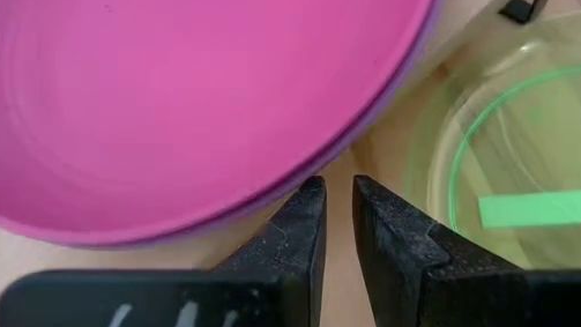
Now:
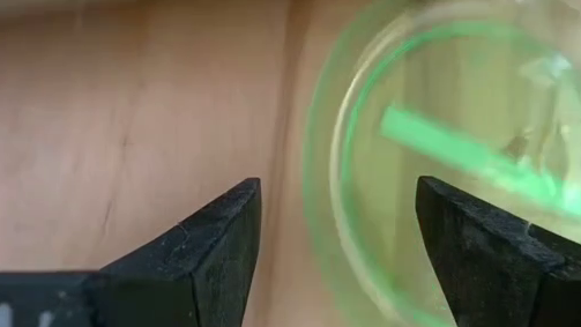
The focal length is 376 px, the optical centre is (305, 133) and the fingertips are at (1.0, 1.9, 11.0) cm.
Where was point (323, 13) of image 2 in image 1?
[383, 149]
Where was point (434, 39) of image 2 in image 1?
[488, 118]
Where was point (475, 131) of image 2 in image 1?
[580, 180]
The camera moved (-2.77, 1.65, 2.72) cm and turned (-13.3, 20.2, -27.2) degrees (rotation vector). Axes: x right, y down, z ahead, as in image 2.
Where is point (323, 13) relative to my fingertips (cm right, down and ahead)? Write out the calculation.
In image 1: (383, 149)
Lens distortion: small
Corrected for the turn = (383, 149) rotated by (13.3, -20.2, 27.2) degrees = (258, 66)
Disparity in x = 258 - 323 = -65 px
Pixels from centre = 258 - 305 = -47 px
Depth = (focal length * move right - pixels from centre * move ahead) / disparity = (376 * (-2.77) - (-47) * 2.72) / (-65) = (-1041.52 - (-127.84)) / (-65) = -913.68 / (-65) = 14.1 cm
Right of the camera = (x - centre x) * depth / focal length = (323 - 305) * 14.1 / 376 = 0.7 cm
Down from the camera = (y - centre y) * depth / focal length = (13 - 133) * 14.1 / 376 = -4.5 cm
From the fingertips = (right, down, depth) - fingertips = (0.7, -4.5, 14.1) - (1.0, 1.9, 11.0) = (-0.3, -6.4, 3.1) cm
Between the fingers? no
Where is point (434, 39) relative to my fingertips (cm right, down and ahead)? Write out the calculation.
In image 1: (488, 118)
Lens distortion: small
Corrected for the turn = (488, 118) rotated by (13.3, -20.2, 27.2) degrees = (356, 86)
Disparity in x = 356 - 434 = -78 px
Pixels from centre = 356 - 305 = 51 px
Depth = (focal length * move right - pixels from centre * move ahead) / disparity = (376 * (-2.77) - 51 * 2.72) / (-78) = (-1041.52 - 138.72) / (-78) = -1180.24 / (-78) = 15.1 cm
Right of the camera = (x - centre x) * depth / focal length = (434 - 305) * 15.1 / 376 = 5.2 cm
Down from the camera = (y - centre y) * depth / focal length = (39 - 133) * 15.1 / 376 = -3.8 cm
From the fingertips = (right, down, depth) - fingertips = (5.2, -3.8, 15.1) - (1.0, 1.9, 11.0) = (4.2, -5.7, 4.1) cm
Between the fingers? no
